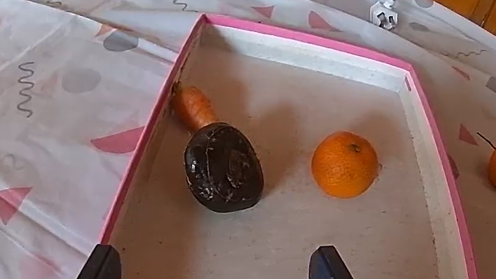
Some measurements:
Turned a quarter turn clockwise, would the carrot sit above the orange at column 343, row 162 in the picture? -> Yes
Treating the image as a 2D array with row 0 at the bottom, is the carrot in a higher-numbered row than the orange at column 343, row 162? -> Yes
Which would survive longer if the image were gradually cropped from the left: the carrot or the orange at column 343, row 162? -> The orange
